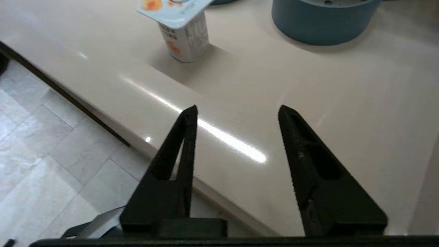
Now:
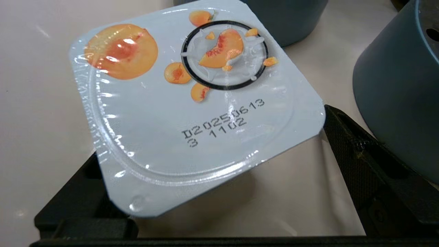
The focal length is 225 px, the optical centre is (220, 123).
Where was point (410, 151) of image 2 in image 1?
[300, 41]
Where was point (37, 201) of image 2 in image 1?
[146, 80]
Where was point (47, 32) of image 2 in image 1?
[134, 25]
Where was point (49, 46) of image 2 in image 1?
[136, 30]
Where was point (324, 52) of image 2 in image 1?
[265, 9]
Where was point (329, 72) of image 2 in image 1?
[266, 17]
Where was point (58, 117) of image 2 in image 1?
[147, 54]
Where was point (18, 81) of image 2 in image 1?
[128, 45]
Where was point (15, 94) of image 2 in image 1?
[128, 49]
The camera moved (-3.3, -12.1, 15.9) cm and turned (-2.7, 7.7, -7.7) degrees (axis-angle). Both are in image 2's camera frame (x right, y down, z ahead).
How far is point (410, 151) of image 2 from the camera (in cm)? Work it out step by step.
In image 1: (300, 41)
Lens distortion: small
Corrected for the turn = (300, 41) rotated by (2.7, -7.7, 7.7) degrees = (279, 42)
Parallax in x = 279 - 410 = -131 px
Pixels from centre = 279 - 220 = 59 px
Depth = (focal length * move right - pixels from centre * move ahead) / parallax = (225 * (-3.3) - 59 * 15.9) / (-131) = (-742.5 - 938.1) / (-131) = -1680.6 / (-131) = 12.8 cm
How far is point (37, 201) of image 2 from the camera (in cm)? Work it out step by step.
In image 1: (146, 80)
Lens distortion: small
Corrected for the turn = (146, 80) rotated by (2.7, -7.7, 7.7) degrees = (117, 54)
Parallax in y = 54 - 201 = -147 px
Pixels from centre = 54 - 123 = -69 px
Depth = (focal length * move down - pixels from centre * move ahead) / parallax = (225 * (-12.1) - (-69) * 15.9) / (-147) = (-2722.5 - (-1097.1)) / (-147) = -1625.4 / (-147) = 11.1 cm
